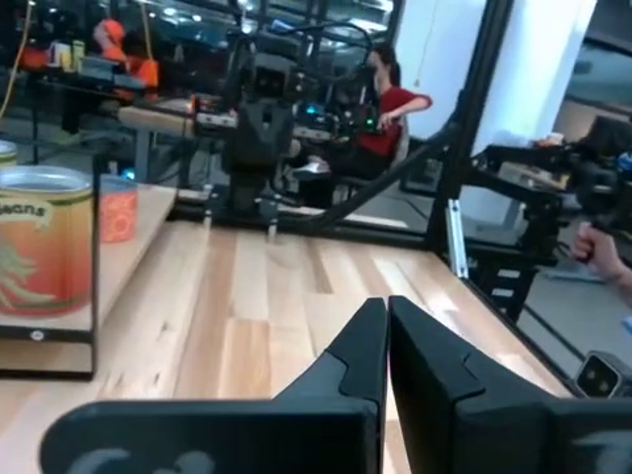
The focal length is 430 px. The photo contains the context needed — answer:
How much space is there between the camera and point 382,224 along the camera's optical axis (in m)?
0.881

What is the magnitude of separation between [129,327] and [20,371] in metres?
0.096

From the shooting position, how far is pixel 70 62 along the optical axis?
321.0 cm

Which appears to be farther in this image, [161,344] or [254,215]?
[254,215]

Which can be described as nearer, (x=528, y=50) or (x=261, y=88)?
(x=261, y=88)

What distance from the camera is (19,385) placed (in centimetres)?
33.2

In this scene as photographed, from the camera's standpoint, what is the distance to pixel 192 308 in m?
0.478

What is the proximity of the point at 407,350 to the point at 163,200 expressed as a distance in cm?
64.0

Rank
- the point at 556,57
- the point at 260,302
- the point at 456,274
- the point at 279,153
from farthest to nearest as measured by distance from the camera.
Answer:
the point at 556,57
the point at 456,274
the point at 279,153
the point at 260,302

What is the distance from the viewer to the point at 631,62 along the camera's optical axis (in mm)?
4141

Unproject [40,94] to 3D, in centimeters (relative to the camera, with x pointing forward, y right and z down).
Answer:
(334.2, -206.4, -107.2)

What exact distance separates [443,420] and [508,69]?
462.6 cm

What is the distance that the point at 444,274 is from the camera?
0.724 meters

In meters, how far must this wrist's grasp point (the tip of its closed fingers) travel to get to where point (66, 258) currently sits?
0.302

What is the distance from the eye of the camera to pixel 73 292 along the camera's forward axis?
1.131ft

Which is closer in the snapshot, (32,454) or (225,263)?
(32,454)

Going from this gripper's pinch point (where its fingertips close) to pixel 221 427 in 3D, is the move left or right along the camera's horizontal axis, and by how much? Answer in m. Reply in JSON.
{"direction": "left", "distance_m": 0.026}

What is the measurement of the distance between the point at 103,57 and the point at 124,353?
3.423 metres

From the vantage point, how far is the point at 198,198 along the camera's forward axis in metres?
0.812

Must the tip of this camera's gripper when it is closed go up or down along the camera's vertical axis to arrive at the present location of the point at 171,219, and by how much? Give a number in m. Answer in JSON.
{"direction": "up", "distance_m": 0.050}

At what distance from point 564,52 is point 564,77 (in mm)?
223

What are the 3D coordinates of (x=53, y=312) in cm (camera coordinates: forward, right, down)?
(33.9, -20.1, 5.8)

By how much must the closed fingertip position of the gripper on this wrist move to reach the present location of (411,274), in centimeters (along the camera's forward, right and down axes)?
(58.8, 14.1, 4.2)

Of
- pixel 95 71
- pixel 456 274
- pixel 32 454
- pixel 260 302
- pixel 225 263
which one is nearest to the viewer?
pixel 32 454

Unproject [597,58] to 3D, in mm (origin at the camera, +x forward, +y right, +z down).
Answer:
(4182, 2900, -1843)

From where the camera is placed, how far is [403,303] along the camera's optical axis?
9.9cm

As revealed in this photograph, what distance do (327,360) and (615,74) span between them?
5.441m
